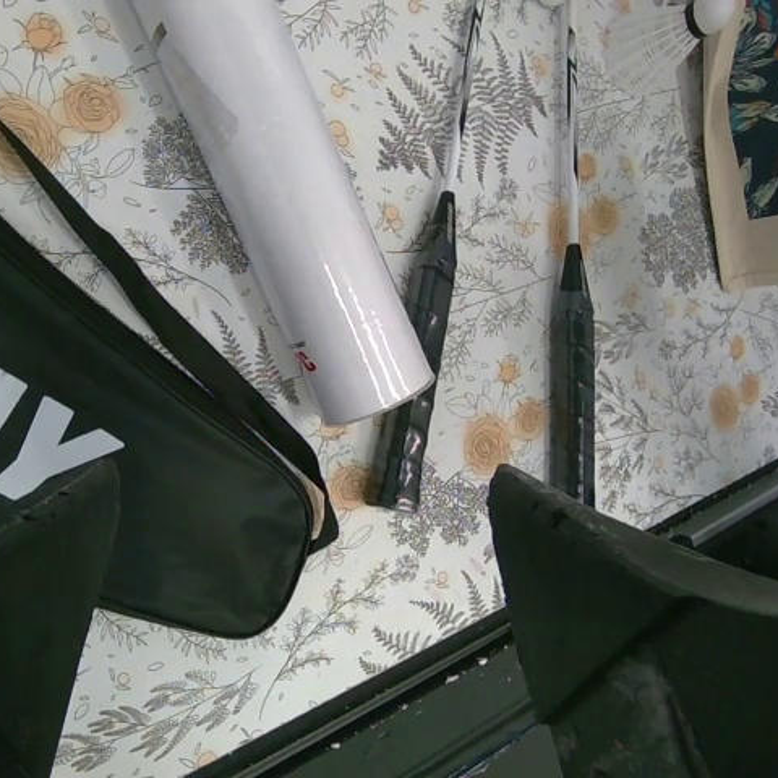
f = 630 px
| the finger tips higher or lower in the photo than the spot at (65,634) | Higher. |
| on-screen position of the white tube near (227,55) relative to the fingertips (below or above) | Above. |
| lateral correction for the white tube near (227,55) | Left. |
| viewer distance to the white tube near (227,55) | 28.9 centimetres. |
